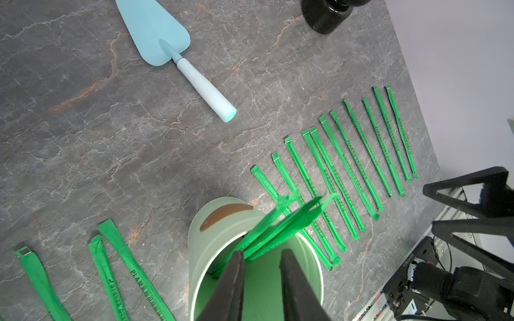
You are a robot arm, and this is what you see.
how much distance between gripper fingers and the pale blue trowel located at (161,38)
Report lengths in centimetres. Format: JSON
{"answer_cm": 29.4}
